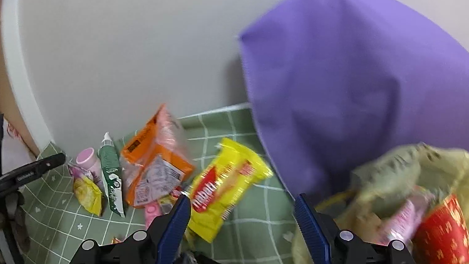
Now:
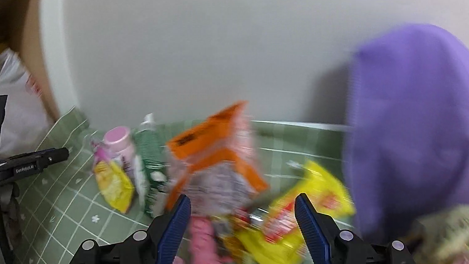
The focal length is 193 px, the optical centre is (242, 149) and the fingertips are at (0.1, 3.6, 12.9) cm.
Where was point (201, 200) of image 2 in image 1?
[148, 189]
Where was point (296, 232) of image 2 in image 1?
[219, 200]
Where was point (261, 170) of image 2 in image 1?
[187, 156]
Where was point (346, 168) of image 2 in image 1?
[258, 138]
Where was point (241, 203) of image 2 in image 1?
[172, 183]
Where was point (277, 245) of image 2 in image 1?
[204, 213]
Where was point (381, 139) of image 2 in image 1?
[288, 105]
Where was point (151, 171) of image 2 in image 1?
[108, 174]
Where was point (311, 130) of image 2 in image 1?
[224, 114]
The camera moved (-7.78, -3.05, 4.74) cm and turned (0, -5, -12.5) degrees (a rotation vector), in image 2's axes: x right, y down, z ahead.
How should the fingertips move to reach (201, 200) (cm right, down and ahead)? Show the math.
In image 1: (148, 189)
Lens distortion: too large to triangulate
Depth: about 21.3 cm
Right of the camera: about -4.8 cm
Down from the camera: about 5.9 cm
From the fingertips = (right, down, depth) - fingertips = (-4.8, 5.9, 21.3) - (0.1, 3.6, 12.9) = (-4.9, 2.3, 8.4) cm
Between the fingers? no
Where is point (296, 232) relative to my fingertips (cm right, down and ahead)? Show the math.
In image 1: (219, 200)
Lens distortion: too large to triangulate
Depth: about 18.1 cm
Right of the camera: about 5.6 cm
Down from the camera: about 8.6 cm
From the fingertips = (right, down, depth) - fingertips = (5.6, 8.6, 18.1) - (0.1, 3.6, 12.9) = (5.5, 5.0, 5.2) cm
Between the fingers? no
